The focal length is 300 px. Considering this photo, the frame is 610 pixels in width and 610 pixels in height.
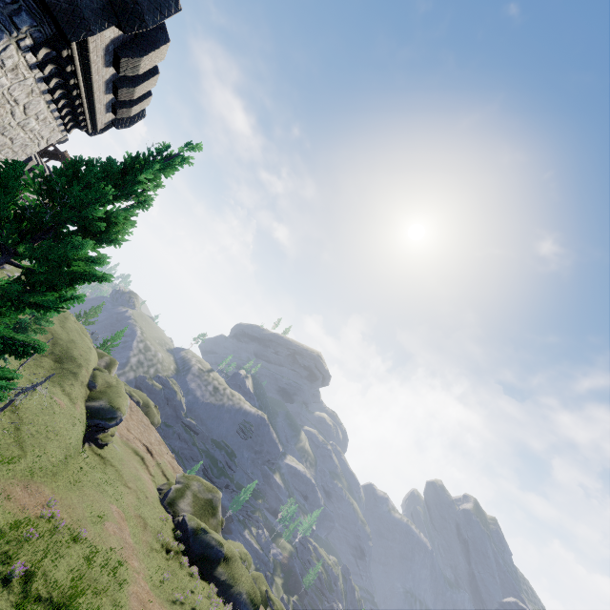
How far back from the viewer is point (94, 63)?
9.62m

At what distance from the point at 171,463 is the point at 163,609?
40.3 m

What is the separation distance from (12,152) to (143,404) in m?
66.2

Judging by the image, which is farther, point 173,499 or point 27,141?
point 173,499

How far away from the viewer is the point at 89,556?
1897 cm

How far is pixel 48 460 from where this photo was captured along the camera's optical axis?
73.8 feet

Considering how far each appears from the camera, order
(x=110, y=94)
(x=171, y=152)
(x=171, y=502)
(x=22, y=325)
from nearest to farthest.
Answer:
1. (x=171, y=152)
2. (x=110, y=94)
3. (x=22, y=325)
4. (x=171, y=502)

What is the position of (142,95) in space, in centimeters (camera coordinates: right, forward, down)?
(-758, 1423, -976)

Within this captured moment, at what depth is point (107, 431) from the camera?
3800 cm

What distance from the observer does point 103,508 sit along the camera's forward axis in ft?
82.8

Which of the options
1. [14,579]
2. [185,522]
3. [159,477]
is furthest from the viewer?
[159,477]

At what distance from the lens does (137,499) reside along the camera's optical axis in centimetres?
3212

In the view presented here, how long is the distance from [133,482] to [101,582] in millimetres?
18464

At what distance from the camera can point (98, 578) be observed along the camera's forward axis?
18.5 metres

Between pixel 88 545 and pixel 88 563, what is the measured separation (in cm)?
120

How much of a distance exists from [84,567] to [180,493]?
2120 cm

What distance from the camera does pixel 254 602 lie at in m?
26.8

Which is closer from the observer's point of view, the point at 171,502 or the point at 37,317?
the point at 37,317

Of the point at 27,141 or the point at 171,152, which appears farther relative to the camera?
the point at 27,141

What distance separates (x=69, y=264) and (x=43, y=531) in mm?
21083

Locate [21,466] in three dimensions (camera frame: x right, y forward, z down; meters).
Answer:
(-18.39, 19.78, 10.48)

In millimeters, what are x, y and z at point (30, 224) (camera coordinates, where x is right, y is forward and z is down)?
(-5791, 6445, -1702)

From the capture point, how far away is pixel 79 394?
35344 millimetres
